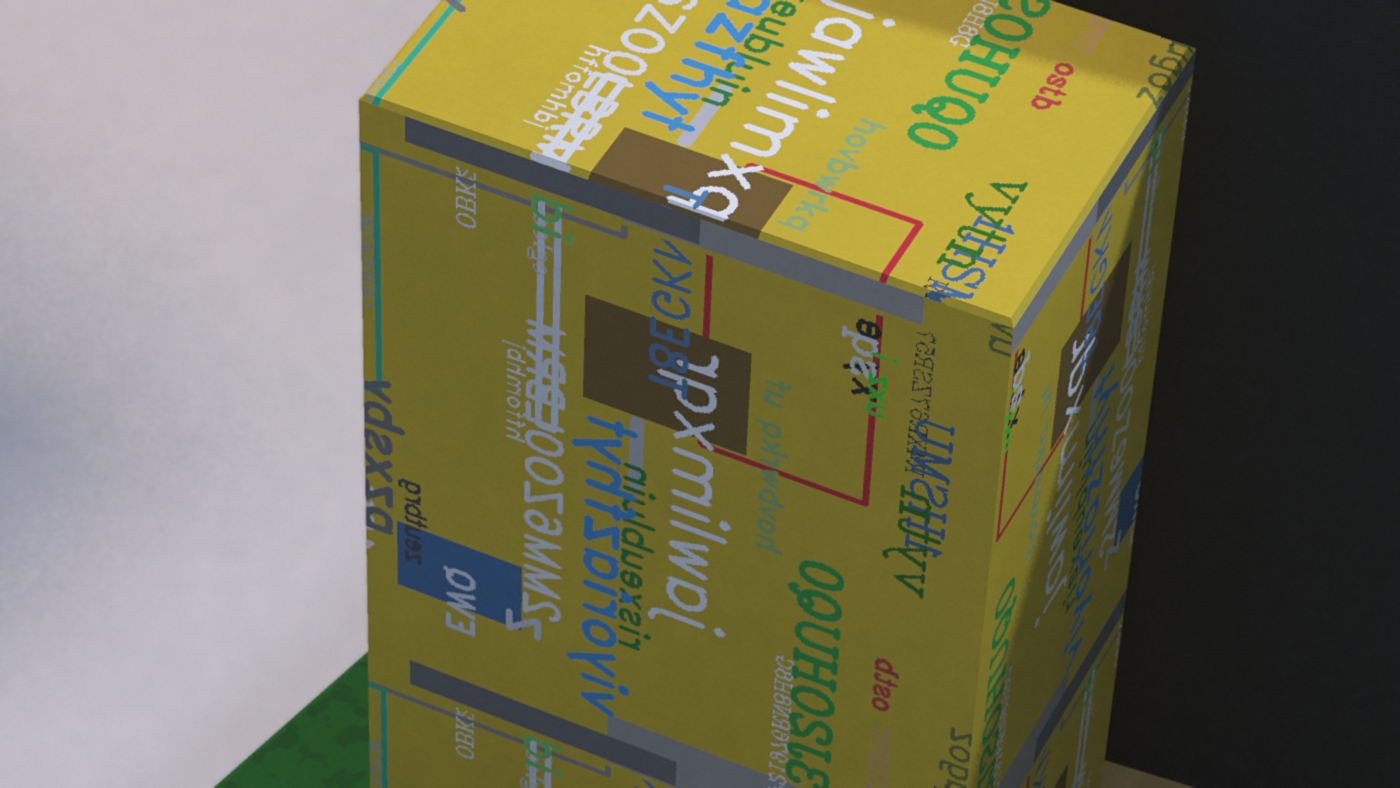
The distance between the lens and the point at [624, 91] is 68.3 cm.
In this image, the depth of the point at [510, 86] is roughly 68.3 cm.
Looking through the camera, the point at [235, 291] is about 204.8 cm away.
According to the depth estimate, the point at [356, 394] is 200.8 cm from the camera.
